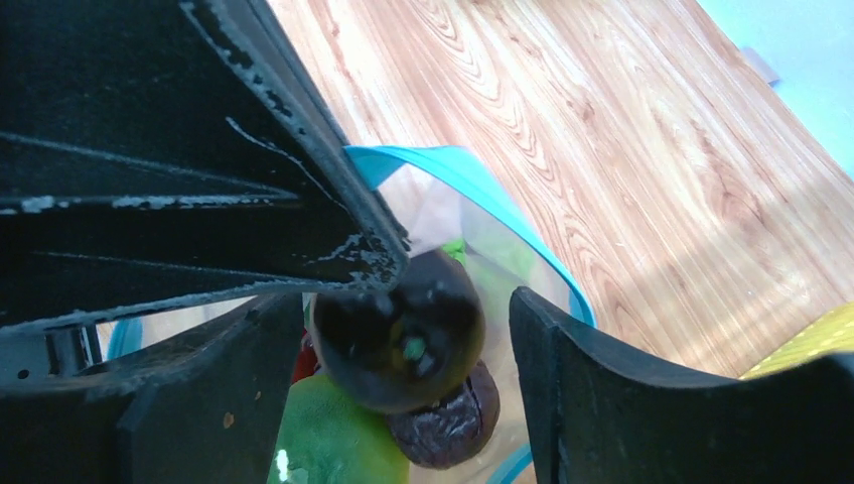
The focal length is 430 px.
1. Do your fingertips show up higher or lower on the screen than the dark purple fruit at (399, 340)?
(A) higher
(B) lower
A
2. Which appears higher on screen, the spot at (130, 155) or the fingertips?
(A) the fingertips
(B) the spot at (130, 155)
B
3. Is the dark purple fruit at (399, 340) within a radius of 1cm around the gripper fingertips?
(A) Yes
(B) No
B
